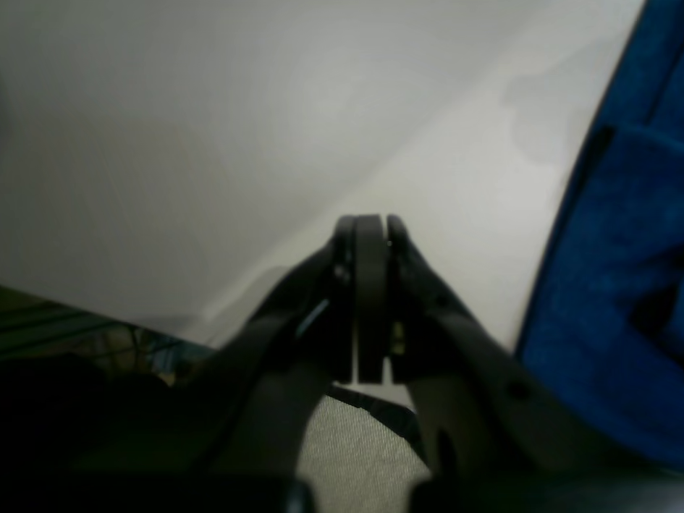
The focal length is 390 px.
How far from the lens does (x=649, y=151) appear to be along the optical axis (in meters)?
0.156

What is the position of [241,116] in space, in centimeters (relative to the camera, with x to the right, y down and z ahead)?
(-4.8, -6.7, 19.2)

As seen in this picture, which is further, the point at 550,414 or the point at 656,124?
the point at 656,124

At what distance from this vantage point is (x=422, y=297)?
84 millimetres

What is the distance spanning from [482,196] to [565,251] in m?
0.043

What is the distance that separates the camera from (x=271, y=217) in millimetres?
189

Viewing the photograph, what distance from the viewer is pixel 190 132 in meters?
0.196

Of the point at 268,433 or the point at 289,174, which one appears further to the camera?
the point at 289,174

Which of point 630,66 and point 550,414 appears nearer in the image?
point 550,414

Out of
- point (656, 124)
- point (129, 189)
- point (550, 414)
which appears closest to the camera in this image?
point (550, 414)

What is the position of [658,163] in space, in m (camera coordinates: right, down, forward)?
(0.133, -0.039, 0.157)

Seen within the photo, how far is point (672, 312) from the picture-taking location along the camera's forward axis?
151mm

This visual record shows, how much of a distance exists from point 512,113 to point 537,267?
0.070 m

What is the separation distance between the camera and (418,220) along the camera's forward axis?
0.585ft

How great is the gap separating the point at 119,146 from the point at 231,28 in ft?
0.261

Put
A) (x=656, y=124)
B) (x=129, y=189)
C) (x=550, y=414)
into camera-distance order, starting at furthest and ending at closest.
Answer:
1. (x=129, y=189)
2. (x=656, y=124)
3. (x=550, y=414)

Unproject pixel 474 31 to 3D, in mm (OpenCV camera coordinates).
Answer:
(60, -102, 176)

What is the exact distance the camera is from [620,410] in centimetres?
16.2

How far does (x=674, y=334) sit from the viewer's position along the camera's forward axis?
150 mm

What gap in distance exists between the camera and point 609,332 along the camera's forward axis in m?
0.163

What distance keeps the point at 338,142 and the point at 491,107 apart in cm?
7.1

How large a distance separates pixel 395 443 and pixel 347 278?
0.920 meters

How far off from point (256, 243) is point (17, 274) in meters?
0.128
